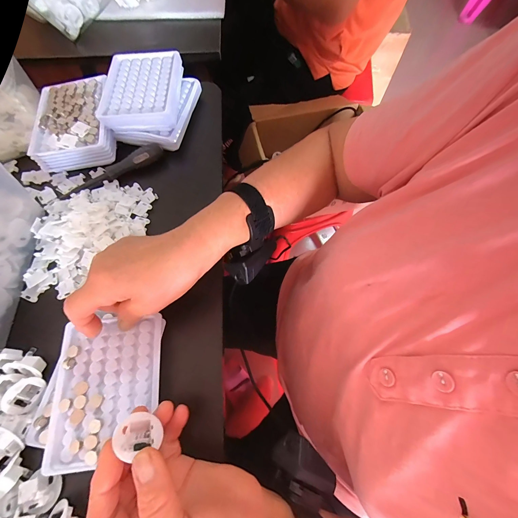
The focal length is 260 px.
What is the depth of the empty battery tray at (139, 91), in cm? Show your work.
Endpoints: (102, 92), (180, 92)
Real span ≈ 11.1 cm
Apparent span = 180 - 102 = 78 px
Depth = focal length * real span / apparent span = 260 * 11.1 / 78 = 37.0 cm
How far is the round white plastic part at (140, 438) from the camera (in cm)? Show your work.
Endpoints: (131, 413), (131, 463)
Real span ≈ 3.6 cm
Apparent span = 463 - 413 = 50 px
Depth = focal length * real span / apparent span = 260 * 3.6 / 50 = 18.7 cm
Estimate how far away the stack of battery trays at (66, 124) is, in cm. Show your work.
Endpoints: (72, 81), (71, 171)
Real span ≈ 12.8 cm
Apparent span = sqrt((72 - 71)^2 + (171 - 81)^2) = 90 px
Depth = focal length * real span / apparent span = 260 * 12.8 / 90 = 37.0 cm
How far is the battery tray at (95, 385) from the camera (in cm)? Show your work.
Endpoints: (107, 314), (82, 472)
Real span ≈ 15.3 cm
Apparent span = sqrt((107 - 82)^2 + (472 - 314)^2) = 160 px
Depth = focal length * real span / apparent span = 260 * 15.3 / 160 = 24.9 cm
